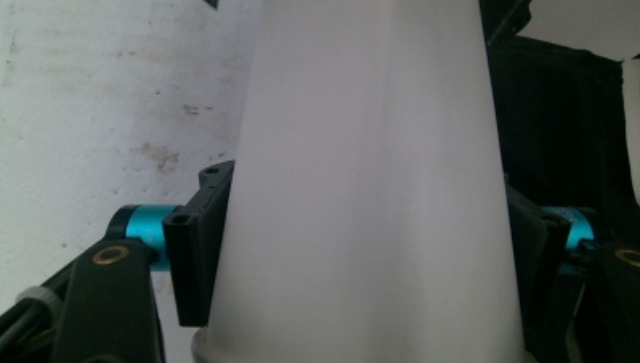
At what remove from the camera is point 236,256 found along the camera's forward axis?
0.072 metres

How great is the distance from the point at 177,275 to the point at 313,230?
0.033 meters

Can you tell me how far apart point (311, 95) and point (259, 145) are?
1.6 cm

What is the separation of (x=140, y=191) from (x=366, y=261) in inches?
6.27

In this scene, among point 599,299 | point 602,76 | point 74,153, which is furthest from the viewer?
point 602,76

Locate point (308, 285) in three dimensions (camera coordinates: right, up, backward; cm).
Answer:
(-0.2, -2.0, -6.6)

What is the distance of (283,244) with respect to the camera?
0.069m

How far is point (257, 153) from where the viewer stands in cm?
7.6

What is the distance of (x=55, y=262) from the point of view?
0.578 ft

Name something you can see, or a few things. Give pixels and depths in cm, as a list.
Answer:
- cup (363, 150): 7.0 cm

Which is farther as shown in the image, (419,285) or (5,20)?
(5,20)

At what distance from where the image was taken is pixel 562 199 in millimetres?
337

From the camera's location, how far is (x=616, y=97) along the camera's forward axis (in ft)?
1.081

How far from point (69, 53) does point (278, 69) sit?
0.178 meters

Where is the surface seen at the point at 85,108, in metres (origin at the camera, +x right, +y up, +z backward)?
(-0.128, 0.040, -0.188)

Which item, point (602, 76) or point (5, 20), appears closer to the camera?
point (5, 20)

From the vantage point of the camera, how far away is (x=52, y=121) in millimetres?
185

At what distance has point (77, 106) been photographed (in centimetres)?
18.7
